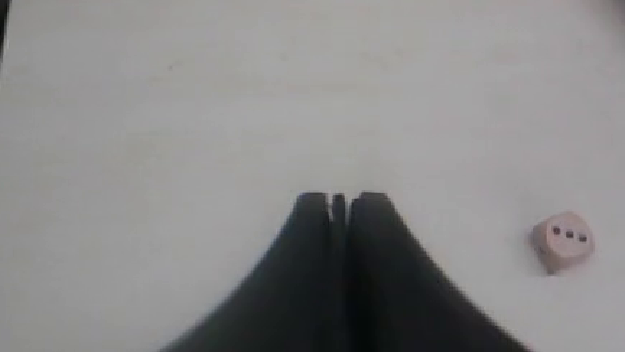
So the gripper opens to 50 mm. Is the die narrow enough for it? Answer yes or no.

Yes.

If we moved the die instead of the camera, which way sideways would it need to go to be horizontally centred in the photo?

left

